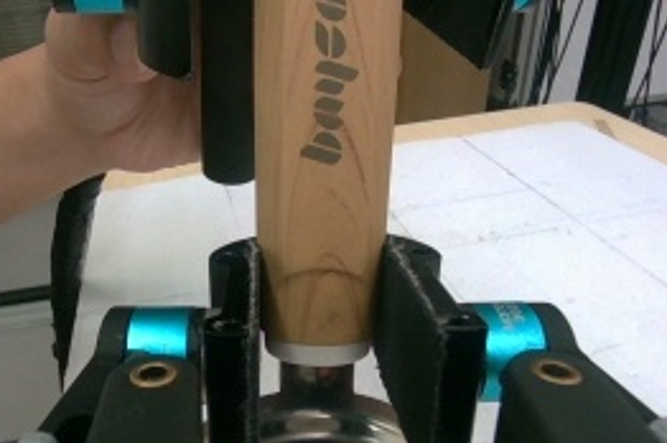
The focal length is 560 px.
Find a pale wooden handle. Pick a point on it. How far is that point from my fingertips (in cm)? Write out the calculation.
Where the fingertips would meet: at (305, 296), depth ≈ 11.2 cm
Pale wooden handle: at (327, 1), depth ≈ 9.0 cm
Ahead = object depth - fingertip depth = 9.0 - 11.2 = -2.2 cm
Right of the fingertips ≈ 0.2 cm
Down from the fingertips ≈ -4.9 cm
Total distance = √(ahead² + right² + down²) = √((-2.2)² + 0.2² + (-4.9)²) = 5.4 cm
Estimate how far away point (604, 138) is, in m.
0.551
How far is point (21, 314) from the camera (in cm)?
158.6
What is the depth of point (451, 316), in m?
0.079
